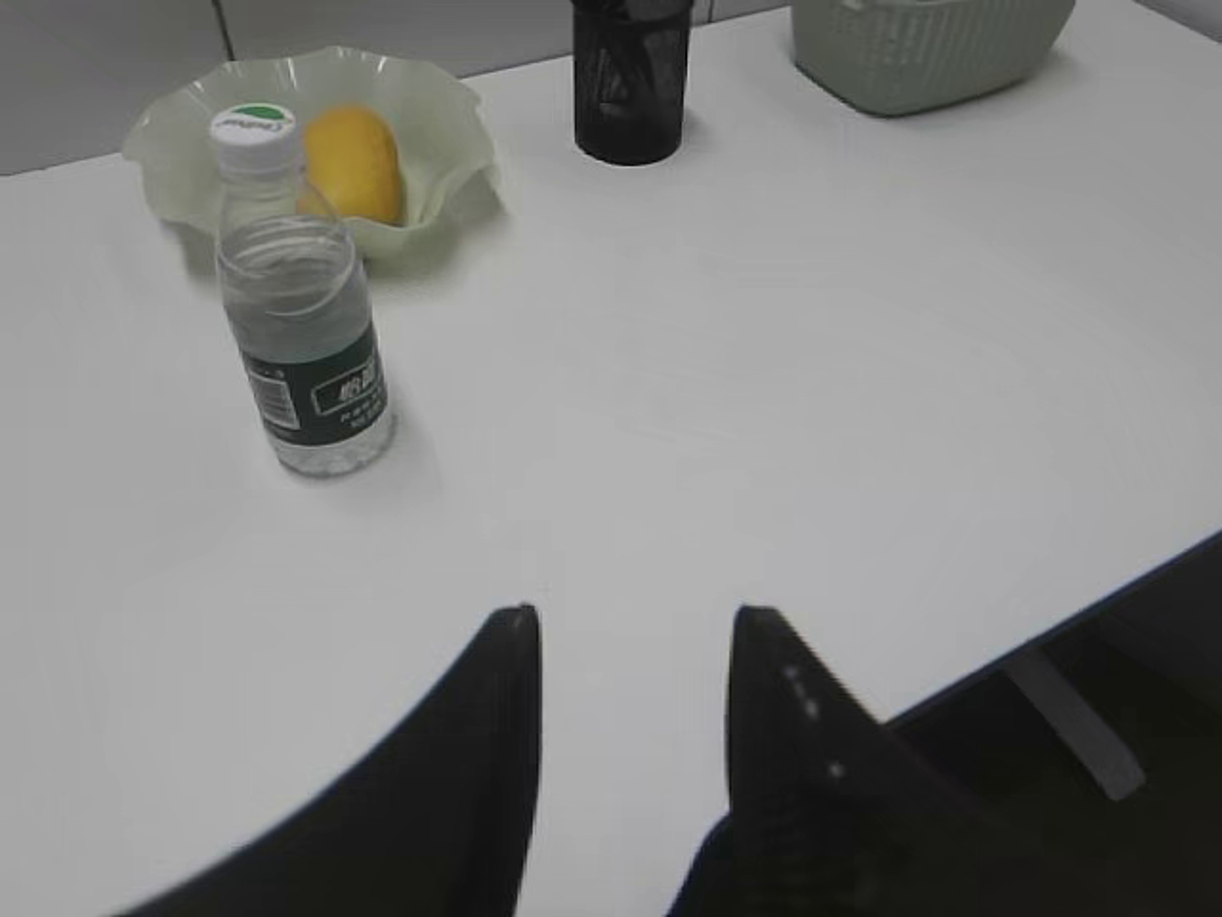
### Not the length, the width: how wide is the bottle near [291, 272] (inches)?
2.2 inches

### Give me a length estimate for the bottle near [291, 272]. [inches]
6.7 inches

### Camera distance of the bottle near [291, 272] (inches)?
14.6 inches

